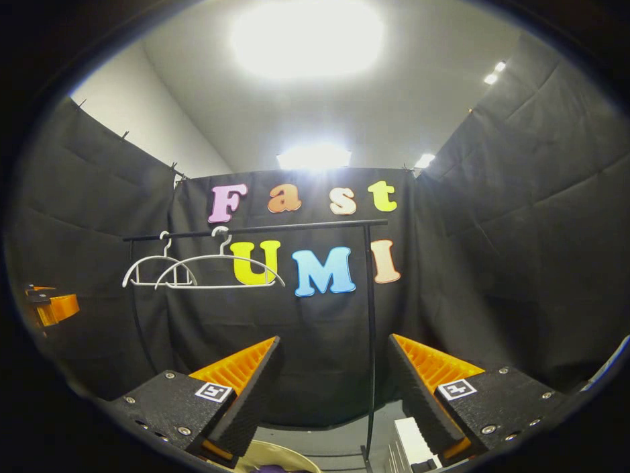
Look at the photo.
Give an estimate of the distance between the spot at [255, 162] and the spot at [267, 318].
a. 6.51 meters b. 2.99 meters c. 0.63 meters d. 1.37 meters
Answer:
b. 2.99 meters
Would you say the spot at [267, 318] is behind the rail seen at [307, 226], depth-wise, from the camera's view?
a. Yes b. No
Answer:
a. Yes
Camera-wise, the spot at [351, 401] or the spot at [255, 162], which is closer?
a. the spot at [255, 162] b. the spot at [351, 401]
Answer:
b. the spot at [351, 401]
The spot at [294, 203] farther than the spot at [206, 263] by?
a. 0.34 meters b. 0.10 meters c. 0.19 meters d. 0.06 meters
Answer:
c. 0.19 meters
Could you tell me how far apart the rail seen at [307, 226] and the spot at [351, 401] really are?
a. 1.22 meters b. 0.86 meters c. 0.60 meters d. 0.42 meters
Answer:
a. 1.22 meters
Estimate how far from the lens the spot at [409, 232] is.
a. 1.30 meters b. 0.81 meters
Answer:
a. 1.30 meters
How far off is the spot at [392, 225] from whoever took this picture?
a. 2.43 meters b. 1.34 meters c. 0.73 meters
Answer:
b. 1.34 meters
